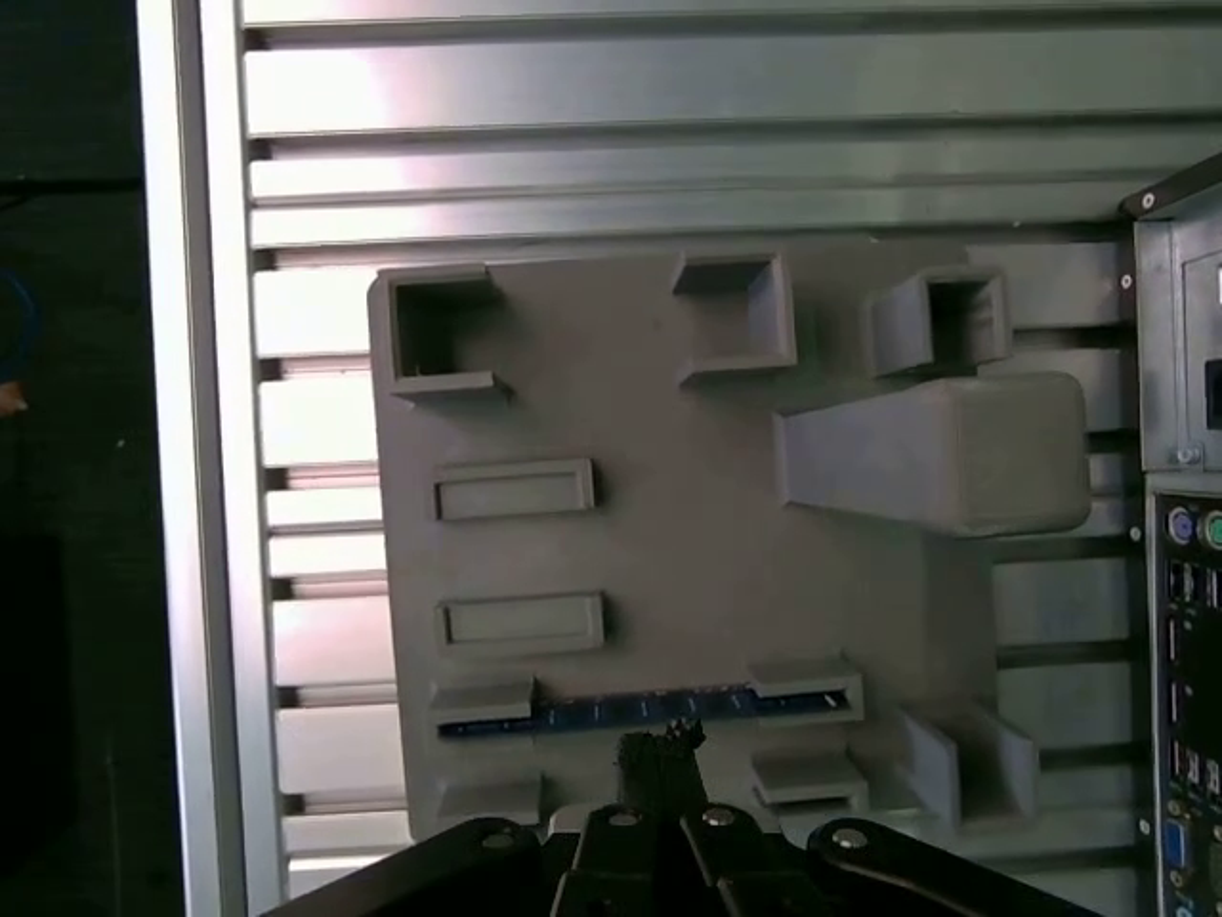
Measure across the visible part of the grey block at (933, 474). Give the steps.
Physical size: about 2.6 cm
Edge pixels: (927, 384), (937, 529)
Size in the image = sqrt((937 - 927)^2 + (529 - 384)^2) = 145 px
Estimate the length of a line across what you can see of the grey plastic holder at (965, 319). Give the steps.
Physical size: about 4.6 cm
Edge pixels: (865, 327), (1007, 314)
Size in the image = sqrt((1007 - 865)^2 + (327 - 314)^2) = 143 px
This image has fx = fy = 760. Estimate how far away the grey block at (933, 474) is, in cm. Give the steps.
Depth = focal length * physical size / size in the image = 760 * 2.6 / 145 = 13.6 cm
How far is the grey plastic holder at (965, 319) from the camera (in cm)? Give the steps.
Depth = focal length * physical size / size in the image = 760 * 4.6 / 143 = 24.4 cm
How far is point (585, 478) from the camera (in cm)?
25.6
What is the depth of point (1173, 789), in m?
0.26
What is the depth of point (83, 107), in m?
1.08
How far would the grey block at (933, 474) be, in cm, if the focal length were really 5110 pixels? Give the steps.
Depth = focal length * physical size / size in the image = 5110 * 2.6 / 145 = 91.6 cm
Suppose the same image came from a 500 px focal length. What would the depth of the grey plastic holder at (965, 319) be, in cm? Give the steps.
Depth = focal length * physical size / size in the image = 500 * 4.6 / 143 = 16.1 cm
